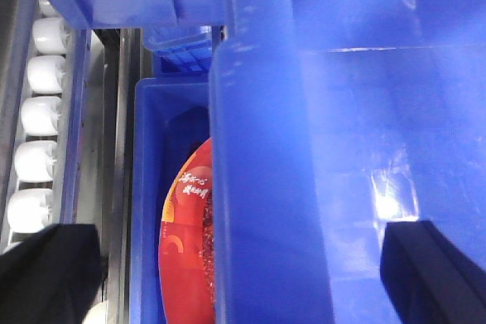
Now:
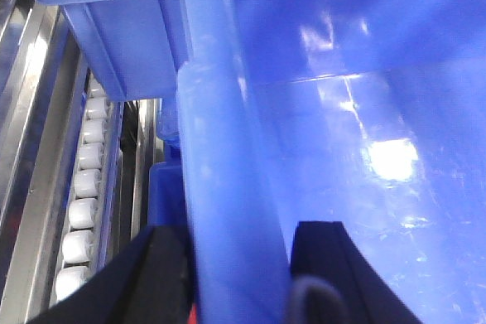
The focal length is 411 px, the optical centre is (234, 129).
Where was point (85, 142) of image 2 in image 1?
[34, 91]
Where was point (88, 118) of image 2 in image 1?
[36, 51]
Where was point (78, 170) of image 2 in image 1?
[24, 140]
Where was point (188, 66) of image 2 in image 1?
moved
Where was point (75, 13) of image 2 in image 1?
out of view
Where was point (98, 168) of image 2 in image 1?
[55, 138]
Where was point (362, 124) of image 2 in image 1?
out of view
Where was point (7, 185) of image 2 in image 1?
out of view
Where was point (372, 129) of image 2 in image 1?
out of view
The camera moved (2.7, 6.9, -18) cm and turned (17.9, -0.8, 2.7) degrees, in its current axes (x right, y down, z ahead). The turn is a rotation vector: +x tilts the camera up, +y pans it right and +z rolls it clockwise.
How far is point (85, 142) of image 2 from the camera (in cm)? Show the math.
In image 1: (34, 91)
Lens distortion: small
Corrected for the turn = (34, 91) rotated by (-17.9, 0.8, -2.7) degrees = (38, 230)
Disparity in y = 230 - 142 = 88 px
Pixels from centre = 230 - 129 = 101 px
Depth = (focal length · move down - pixels from centre · move ahead) / disparity = (411 · 6.9 - 101 · (-18)) / 88 = (2835.9 - (-1818)) / 88 = 4653.9 / 88 = 52.9 cm
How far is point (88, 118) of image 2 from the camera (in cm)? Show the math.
In image 1: (36, 51)
Lens distortion: small
Corrected for the turn = (36, 51) rotated by (-17.9, 0.8, -2.7) degrees = (44, 190)
Disparity in y = 190 - 118 = 72 px
Pixels from centre = 190 - 129 = 61 px
Depth = (focal length · move down - pixels from centre · move ahead) / disparity = (411 · 6.9 - 61 · (-18)) / 72 = (2835.9 - (-1098)) / 72 = 3933.9 / 72 = 54.6 cm
